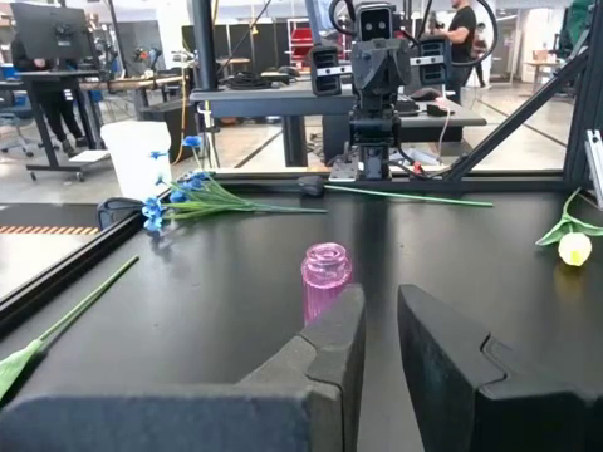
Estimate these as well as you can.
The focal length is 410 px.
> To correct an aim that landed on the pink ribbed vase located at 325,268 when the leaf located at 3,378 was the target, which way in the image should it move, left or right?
left
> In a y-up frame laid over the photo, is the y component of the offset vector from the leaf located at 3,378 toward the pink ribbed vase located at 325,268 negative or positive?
positive
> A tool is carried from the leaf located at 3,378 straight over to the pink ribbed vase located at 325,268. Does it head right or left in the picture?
right
